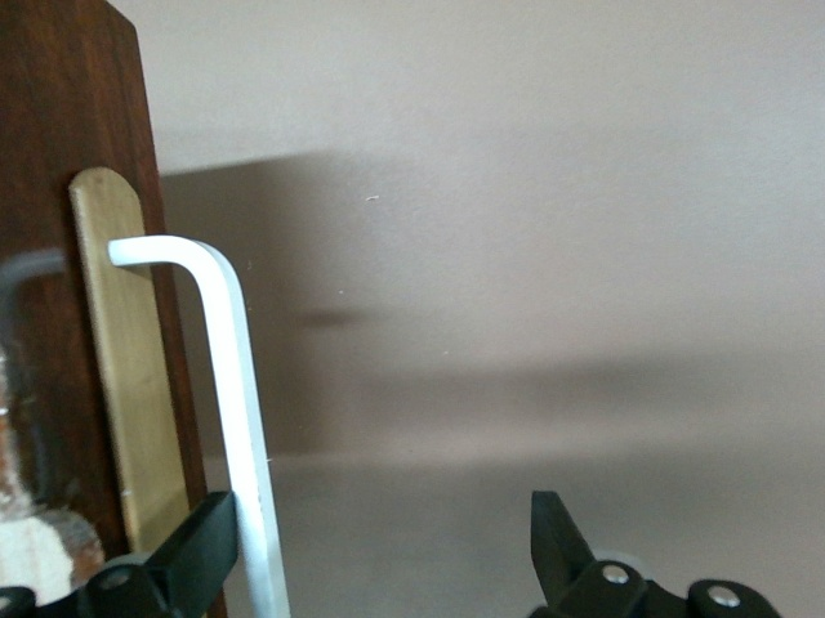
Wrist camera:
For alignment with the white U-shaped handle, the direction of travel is left.
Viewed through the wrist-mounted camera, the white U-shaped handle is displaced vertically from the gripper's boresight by 6.9 cm up.
